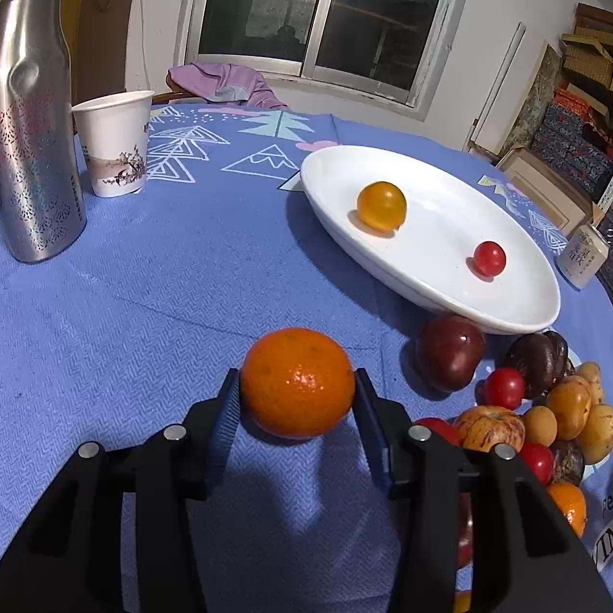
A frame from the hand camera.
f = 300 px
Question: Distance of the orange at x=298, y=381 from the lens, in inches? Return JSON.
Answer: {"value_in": 3.8}

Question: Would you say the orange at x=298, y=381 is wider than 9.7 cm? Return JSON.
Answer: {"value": false}

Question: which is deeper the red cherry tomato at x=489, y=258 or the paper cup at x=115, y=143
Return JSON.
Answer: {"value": "red cherry tomato"}

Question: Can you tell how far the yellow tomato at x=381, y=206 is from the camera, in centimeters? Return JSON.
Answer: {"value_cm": 20.2}

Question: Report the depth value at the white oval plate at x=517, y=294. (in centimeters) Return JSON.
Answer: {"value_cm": 21.0}

